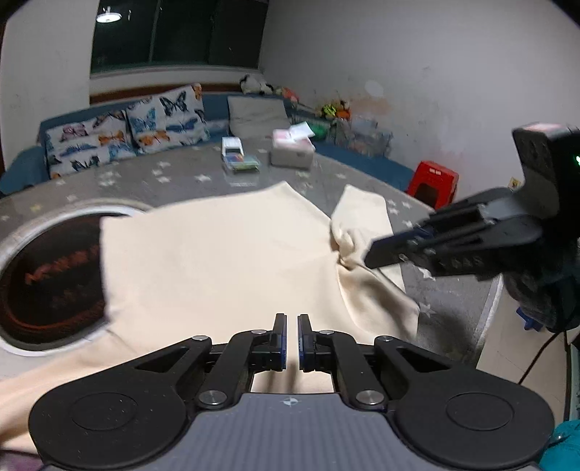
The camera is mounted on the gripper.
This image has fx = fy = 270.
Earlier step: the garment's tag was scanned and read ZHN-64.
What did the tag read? The tag read ZHN-64.
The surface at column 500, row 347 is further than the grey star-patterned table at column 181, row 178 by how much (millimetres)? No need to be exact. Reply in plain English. Seen from the camera, the surface at column 500, row 347 lies further off than the grey star-patterned table at column 181, row 178 by about 648 mm.
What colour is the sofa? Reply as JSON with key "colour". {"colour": "blue"}
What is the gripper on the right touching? It is touching the sleeve of a cream garment.
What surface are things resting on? They are resting on a grey table.
